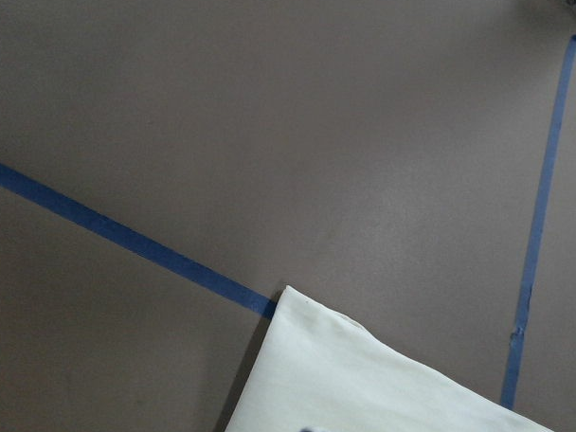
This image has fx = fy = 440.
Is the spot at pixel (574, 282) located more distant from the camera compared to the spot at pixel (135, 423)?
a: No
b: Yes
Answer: b
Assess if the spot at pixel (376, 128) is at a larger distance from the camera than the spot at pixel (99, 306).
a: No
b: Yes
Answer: b
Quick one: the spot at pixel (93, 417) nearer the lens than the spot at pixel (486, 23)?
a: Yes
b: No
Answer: a
